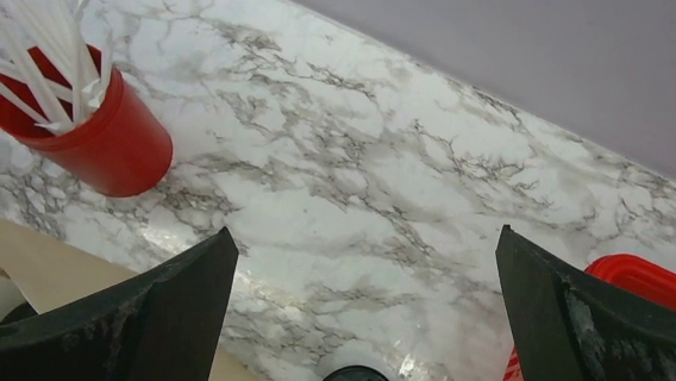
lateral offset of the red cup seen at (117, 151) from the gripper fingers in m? 0.260 to the left
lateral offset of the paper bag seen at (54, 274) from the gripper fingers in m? 0.214 to the left
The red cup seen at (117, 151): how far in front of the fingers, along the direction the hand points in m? 0.244
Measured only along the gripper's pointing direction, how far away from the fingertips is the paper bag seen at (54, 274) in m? 0.072
